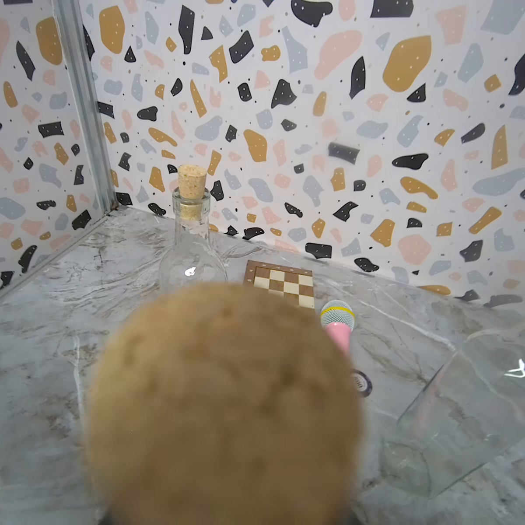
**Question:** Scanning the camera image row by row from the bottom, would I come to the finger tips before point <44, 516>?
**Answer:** No.

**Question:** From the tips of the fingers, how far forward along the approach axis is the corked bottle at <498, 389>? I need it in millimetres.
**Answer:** 91 mm in the pointing direction.

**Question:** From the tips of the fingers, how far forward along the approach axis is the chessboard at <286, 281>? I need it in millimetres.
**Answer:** 382 mm in the pointing direction.

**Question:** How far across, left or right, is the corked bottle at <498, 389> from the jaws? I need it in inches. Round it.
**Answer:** Probably 8 in right.

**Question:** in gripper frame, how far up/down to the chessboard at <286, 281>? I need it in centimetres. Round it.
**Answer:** The gripper's vertical error to the chessboard at <286, 281>, expressed in its own frame, is 15 cm down.

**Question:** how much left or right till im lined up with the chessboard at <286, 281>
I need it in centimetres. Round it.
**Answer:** 9 cm right to line up with the chessboard at <286, 281>.

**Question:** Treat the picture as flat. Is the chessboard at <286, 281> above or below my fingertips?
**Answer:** The chessboard at <286, 281> appears above the fingertips in the picture.

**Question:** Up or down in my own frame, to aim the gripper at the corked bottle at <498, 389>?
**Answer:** In the gripper frame, pointing straight at the corked bottle at <498, 389> requires the gripper to move down.

